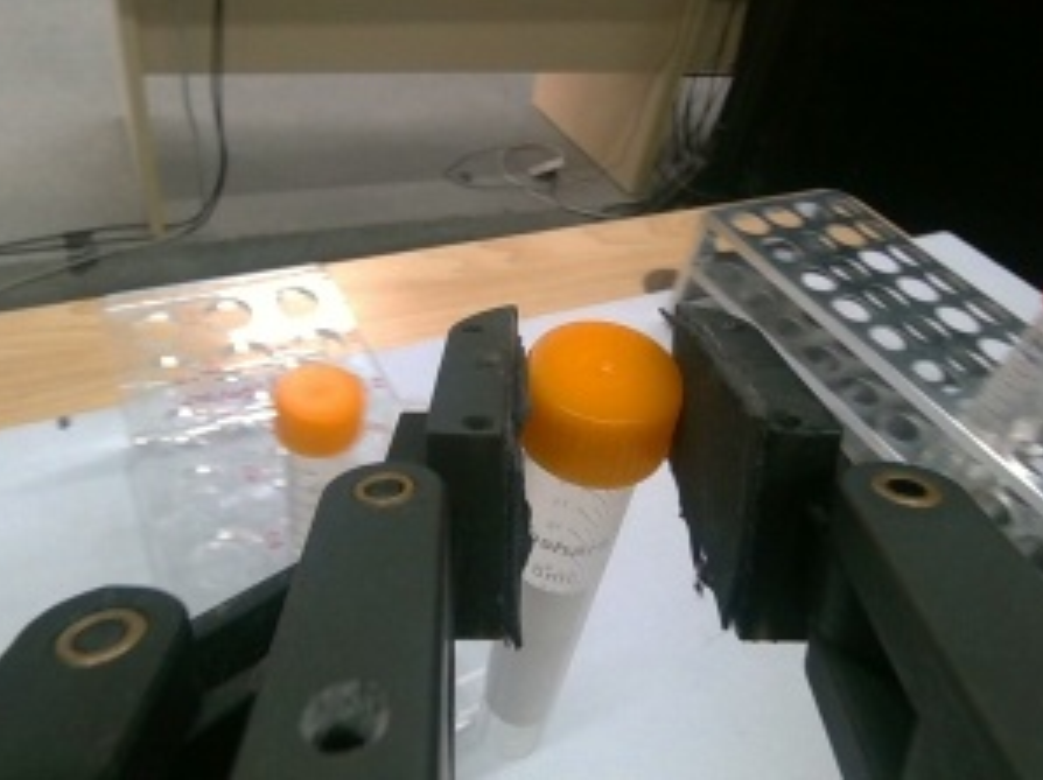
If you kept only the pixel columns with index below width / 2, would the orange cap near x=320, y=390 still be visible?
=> yes
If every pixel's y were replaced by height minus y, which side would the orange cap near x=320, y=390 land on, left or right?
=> left
